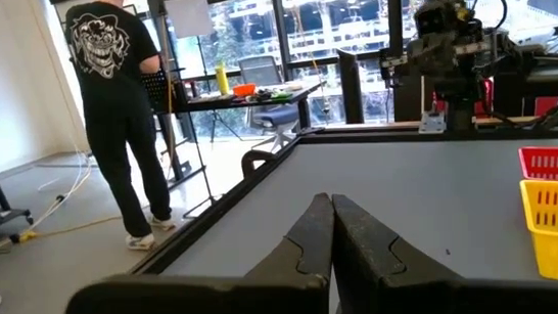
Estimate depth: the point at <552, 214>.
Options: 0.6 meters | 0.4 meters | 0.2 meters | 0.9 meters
0.4 meters
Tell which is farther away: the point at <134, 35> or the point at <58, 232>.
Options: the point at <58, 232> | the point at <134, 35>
the point at <58, 232>
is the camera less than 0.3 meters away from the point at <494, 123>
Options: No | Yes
No
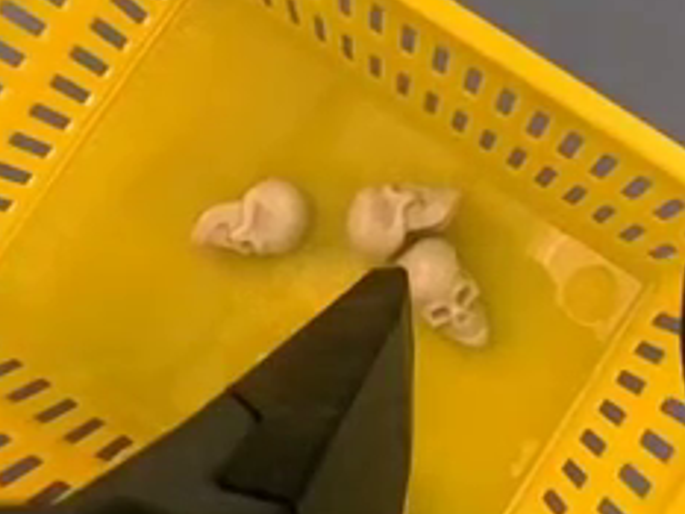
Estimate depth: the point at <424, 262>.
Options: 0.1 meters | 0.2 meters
0.2 meters
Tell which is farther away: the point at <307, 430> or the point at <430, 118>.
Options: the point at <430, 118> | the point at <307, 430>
the point at <430, 118>
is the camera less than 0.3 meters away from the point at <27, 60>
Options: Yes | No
Yes
